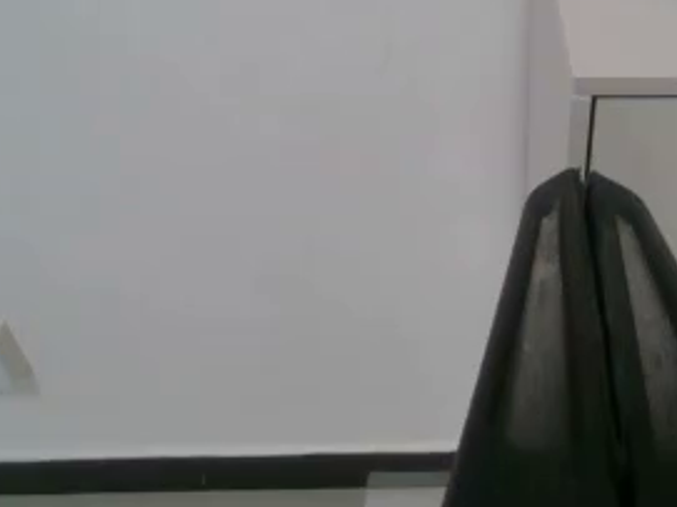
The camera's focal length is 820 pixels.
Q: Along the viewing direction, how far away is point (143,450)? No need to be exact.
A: Roughly 96 cm.
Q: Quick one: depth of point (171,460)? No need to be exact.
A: I'd estimate 95 cm.
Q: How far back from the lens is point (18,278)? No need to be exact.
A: The depth is 79 cm.
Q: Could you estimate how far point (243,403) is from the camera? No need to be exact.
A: Depth: 89 cm.
